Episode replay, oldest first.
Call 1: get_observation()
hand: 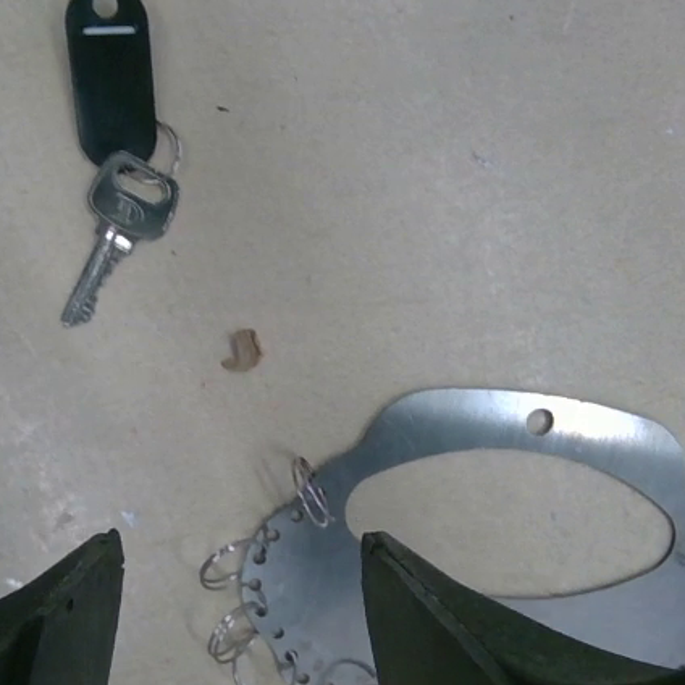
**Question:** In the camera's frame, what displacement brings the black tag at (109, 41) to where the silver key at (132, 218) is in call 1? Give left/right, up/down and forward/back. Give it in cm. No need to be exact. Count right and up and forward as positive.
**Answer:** (0, -4, 2)

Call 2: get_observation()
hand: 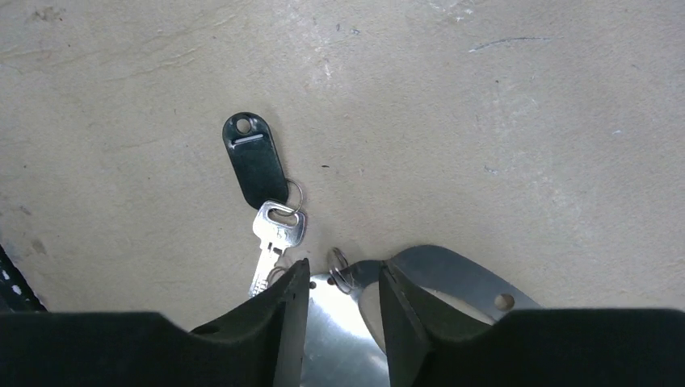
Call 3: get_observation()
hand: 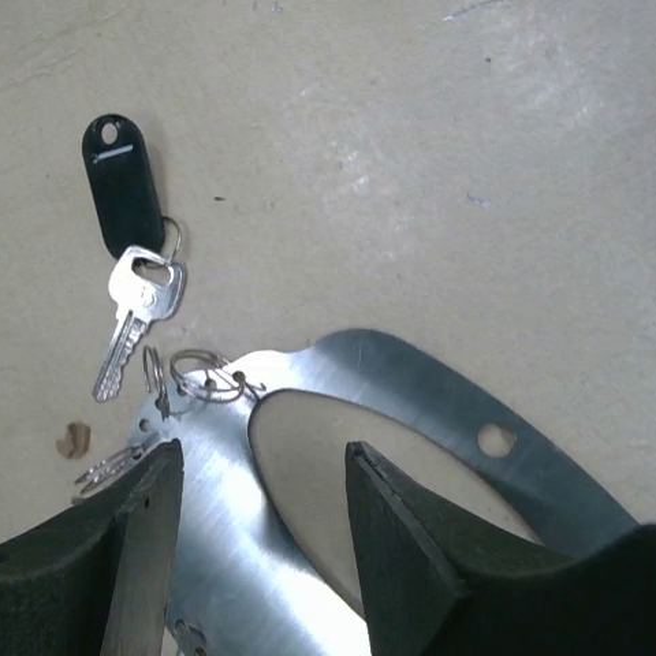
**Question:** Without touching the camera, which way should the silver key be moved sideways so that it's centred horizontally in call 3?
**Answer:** right

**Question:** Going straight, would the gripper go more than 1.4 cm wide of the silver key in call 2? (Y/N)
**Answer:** Y.

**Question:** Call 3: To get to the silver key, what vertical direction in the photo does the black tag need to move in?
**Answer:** down

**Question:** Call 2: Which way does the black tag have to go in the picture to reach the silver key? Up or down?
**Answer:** down

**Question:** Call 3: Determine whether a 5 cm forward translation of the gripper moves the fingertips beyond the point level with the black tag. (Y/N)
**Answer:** N.

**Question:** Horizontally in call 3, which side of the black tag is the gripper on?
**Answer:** right

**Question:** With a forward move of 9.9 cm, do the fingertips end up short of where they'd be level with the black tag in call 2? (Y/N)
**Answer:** N.

